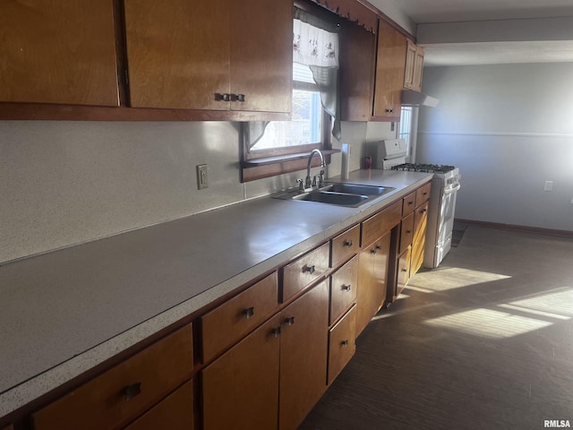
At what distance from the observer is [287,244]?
5.03 ft

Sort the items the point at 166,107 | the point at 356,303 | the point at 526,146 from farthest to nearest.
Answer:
1. the point at 526,146
2. the point at 356,303
3. the point at 166,107

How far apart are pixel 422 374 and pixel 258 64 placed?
72.6 inches

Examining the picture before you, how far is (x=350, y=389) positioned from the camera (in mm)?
2209

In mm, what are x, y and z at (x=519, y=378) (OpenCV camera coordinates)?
(1283, 899, 2316)

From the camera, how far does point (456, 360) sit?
8.16ft

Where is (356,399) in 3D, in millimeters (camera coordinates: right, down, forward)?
(355, 933, 2125)

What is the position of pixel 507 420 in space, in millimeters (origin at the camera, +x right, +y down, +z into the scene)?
(1043, 971, 1990)

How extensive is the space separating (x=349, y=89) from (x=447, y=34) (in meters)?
1.62

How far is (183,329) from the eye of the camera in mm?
1074

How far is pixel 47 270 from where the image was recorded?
121cm

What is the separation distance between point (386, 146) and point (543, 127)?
2664 millimetres

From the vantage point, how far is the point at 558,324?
9.61 feet

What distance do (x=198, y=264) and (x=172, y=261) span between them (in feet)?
0.30

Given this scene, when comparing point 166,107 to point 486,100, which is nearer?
point 166,107

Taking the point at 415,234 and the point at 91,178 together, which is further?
the point at 415,234

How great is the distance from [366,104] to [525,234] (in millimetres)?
3356

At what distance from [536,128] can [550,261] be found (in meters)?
1.91

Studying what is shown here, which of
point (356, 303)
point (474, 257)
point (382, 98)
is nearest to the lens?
point (356, 303)

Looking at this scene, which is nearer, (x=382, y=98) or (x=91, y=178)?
(x=91, y=178)

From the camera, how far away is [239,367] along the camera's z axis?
1321 millimetres

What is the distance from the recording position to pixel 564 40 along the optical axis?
3.79m

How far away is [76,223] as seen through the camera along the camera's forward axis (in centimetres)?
142
